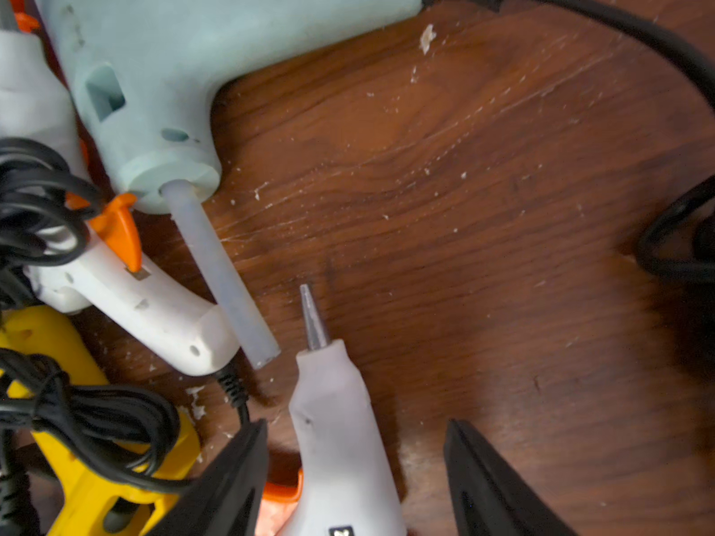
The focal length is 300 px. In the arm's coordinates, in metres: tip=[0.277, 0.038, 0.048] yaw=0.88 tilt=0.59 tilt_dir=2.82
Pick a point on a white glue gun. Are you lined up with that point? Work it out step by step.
White glue gun: pixel (333, 398)
Spot straight below the gripper: (371, 417)
Gap right in the picture ≈ -0.014 m
Gap up in the picture ≈ 0.007 m
Picture right, in the arm's axes = (cos(yaw), sin(yaw)) = (cos(0.88), sin(0.88)) = (0.637, 0.771)
Picture up, in the arm's axes = (-sin(yaw), cos(yaw)) = (-0.771, 0.637)
Move = gap right · picture right + gap up · picture up = -0.014 · (0.637, 0.771) + 0.007 · (-0.771, 0.637) = (-0.014, -0.006) m
Goal = tip + move = (0.277, 0.038) + (-0.014, -0.006) = (0.263, 0.032) m
Length of the move = √((-0.014)² + (-0.006)²) = 0.015 m
Lined up (within 0.02 m)? 0.015 < 0.02, so yes
